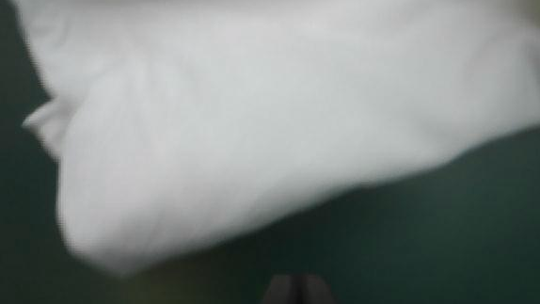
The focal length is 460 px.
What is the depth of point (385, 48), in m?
0.217
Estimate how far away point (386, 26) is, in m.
0.216
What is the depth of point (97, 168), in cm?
22.7
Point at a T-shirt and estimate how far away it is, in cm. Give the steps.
Pixel: (283, 124)
Edge pixels: (31, 128), (522, 128)
Size in pixels = 522 - 31 = 491 px
Actual size ≈ 23.3 cm
Depth = focal length * actual size / size in pixels = 460 * 23.3 / 491 = 21.8 cm
